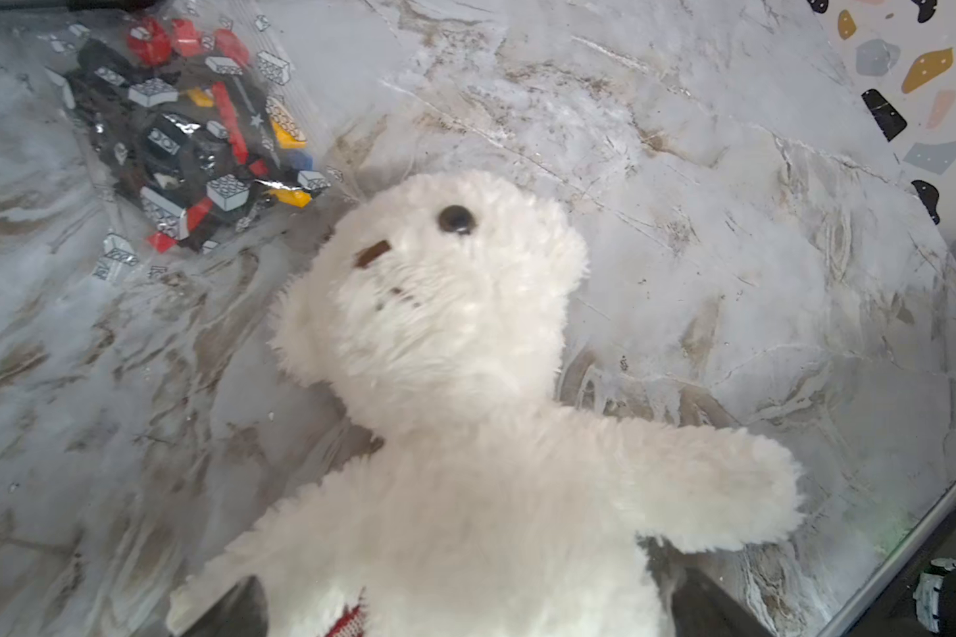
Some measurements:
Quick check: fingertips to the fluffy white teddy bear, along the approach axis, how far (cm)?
4.4
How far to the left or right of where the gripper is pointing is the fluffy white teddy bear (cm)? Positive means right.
0.5
